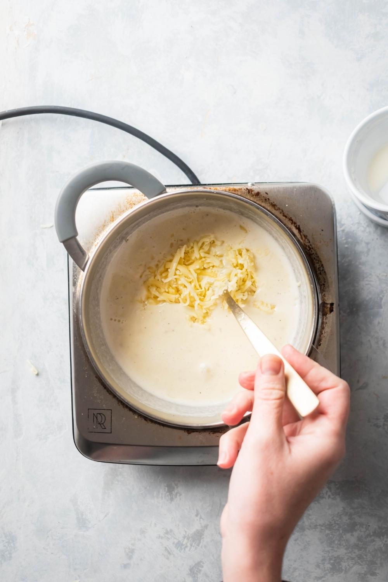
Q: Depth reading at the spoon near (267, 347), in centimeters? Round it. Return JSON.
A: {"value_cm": 56}
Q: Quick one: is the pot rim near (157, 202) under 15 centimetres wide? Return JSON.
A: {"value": false}
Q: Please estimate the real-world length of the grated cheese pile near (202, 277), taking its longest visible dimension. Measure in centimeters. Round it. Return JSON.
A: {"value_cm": 10}
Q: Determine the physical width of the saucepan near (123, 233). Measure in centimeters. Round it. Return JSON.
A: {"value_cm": 19}
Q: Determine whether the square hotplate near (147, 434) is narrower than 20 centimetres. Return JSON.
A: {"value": false}
